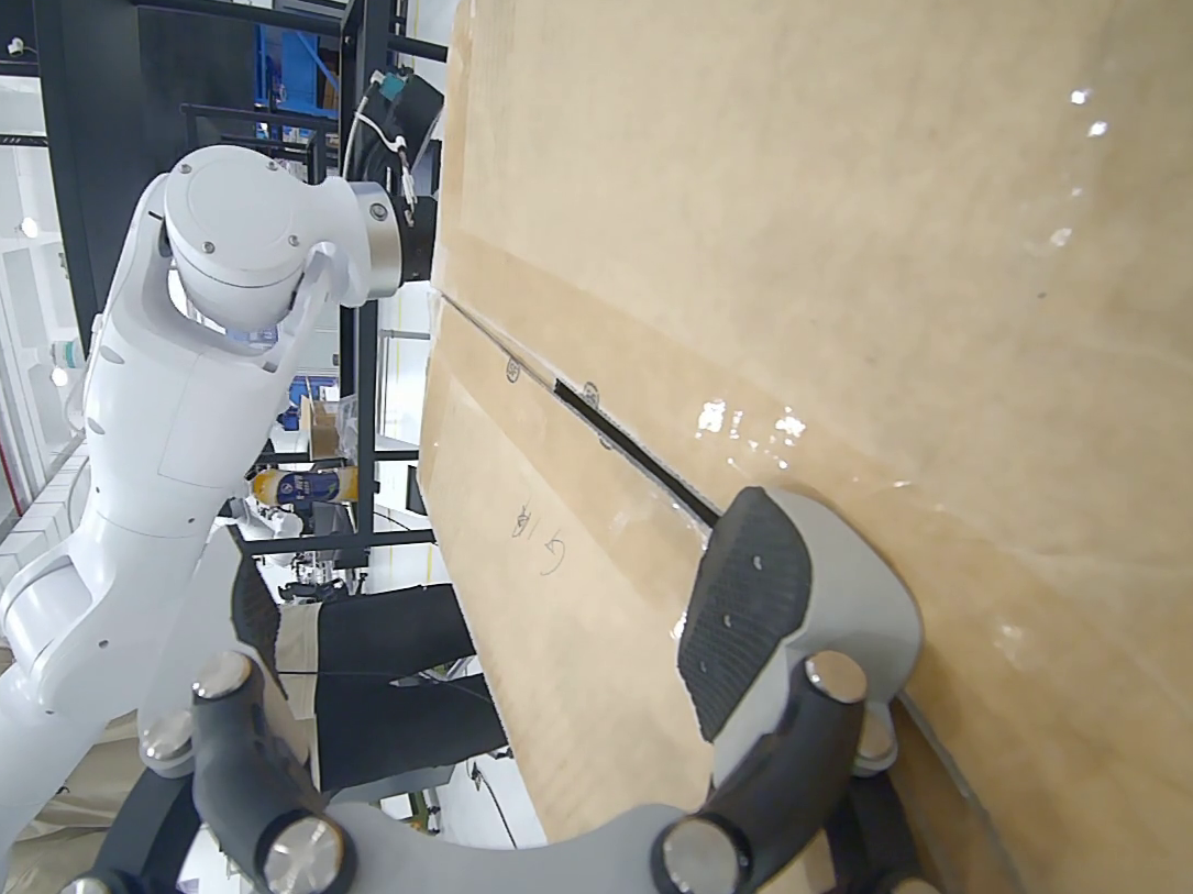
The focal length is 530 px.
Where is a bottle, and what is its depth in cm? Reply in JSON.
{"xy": [277, 487], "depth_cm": 84.6}
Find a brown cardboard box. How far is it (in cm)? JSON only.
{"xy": [927, 266], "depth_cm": 7.2}
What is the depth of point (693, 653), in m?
0.093
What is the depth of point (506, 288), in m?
0.198
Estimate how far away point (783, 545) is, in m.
0.083
